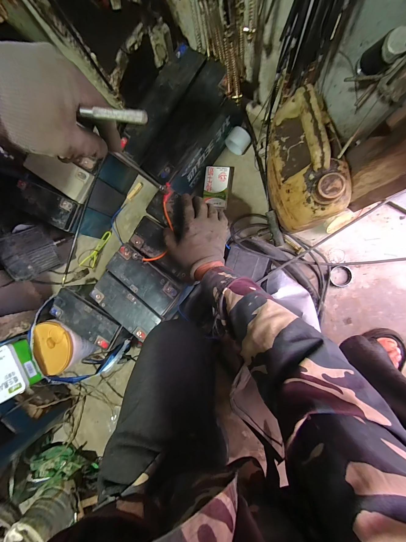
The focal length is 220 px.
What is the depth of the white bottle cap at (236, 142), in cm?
59.7
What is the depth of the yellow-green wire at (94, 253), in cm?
67.5
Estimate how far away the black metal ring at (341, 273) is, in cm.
58.4
